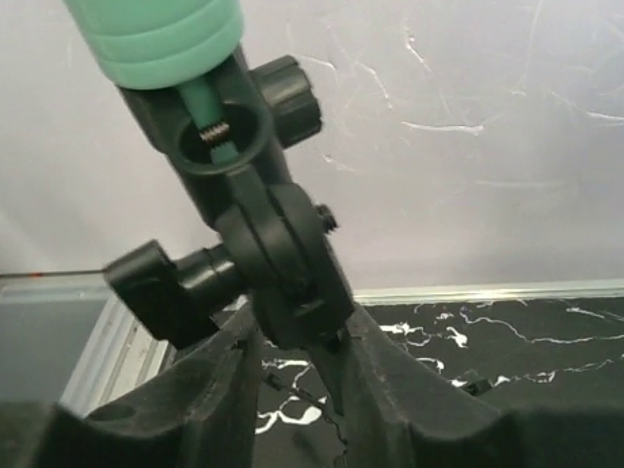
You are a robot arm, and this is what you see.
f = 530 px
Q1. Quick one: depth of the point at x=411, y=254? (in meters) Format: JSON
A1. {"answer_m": 0.505}

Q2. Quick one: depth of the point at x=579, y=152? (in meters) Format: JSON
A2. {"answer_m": 0.407}

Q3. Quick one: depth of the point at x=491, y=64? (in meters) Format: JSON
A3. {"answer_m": 0.368}

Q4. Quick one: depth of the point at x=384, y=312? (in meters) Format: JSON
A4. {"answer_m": 0.470}

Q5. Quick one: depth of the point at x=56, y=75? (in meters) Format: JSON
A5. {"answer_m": 0.419}

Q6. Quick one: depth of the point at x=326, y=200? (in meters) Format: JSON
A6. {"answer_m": 0.475}

